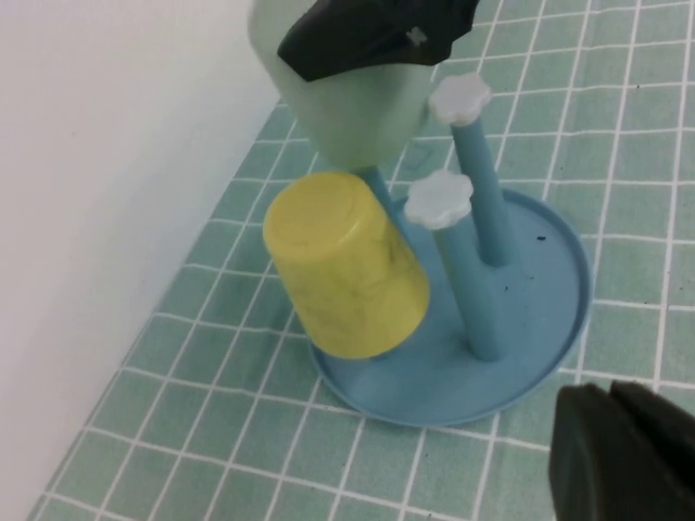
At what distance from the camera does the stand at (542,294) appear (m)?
0.396 meters
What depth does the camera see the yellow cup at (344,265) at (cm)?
30.5 centimeters
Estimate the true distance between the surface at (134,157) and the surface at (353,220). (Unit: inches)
9.0 inches
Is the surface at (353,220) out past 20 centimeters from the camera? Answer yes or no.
yes
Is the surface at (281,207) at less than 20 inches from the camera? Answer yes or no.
yes
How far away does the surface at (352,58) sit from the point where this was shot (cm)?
26.8 centimeters
